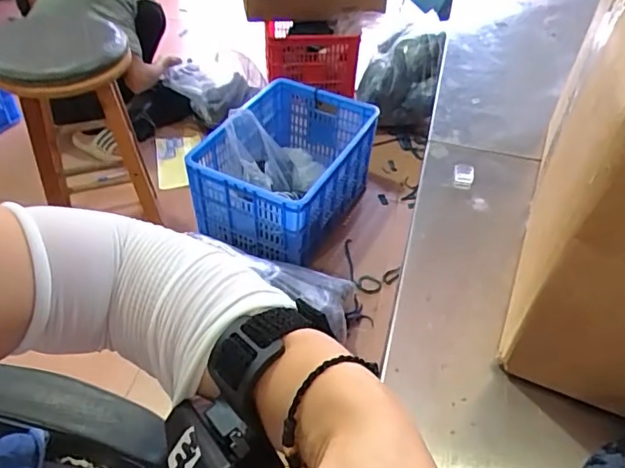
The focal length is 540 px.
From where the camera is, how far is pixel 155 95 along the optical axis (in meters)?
2.004

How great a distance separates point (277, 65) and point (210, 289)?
1920 mm

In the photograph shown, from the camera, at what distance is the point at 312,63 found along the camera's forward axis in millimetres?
2129

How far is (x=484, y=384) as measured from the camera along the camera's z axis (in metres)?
0.364

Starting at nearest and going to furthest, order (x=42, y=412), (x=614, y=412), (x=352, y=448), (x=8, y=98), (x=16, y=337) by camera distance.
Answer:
(x=352, y=448) < (x=16, y=337) < (x=614, y=412) < (x=42, y=412) < (x=8, y=98)

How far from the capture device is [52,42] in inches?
48.72

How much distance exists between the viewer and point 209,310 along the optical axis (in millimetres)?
267

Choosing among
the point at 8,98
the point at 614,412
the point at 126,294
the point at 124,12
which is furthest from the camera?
the point at 8,98

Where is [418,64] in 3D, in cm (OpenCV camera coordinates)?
(36.8, -59.2, 187.5)

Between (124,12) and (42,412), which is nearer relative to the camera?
(42,412)

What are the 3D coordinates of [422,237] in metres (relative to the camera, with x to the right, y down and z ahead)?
(0.094, 0.003, 0.461)

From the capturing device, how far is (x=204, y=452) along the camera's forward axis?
23.3 cm

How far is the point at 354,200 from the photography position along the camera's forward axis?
176.3cm

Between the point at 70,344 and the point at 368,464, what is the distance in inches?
8.13

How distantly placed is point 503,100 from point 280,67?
156.5 centimetres

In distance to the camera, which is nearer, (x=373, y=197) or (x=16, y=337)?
(x=16, y=337)

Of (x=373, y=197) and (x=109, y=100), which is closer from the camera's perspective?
(x=109, y=100)

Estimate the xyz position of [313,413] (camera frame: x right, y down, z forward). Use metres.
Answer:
(0.000, 0.070, 0.208)

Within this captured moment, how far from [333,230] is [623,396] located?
1.255m

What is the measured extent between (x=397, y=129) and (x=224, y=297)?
6.035 feet

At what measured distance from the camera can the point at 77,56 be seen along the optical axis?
1172 mm

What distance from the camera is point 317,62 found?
211.7cm

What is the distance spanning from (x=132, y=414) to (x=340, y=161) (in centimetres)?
102.5
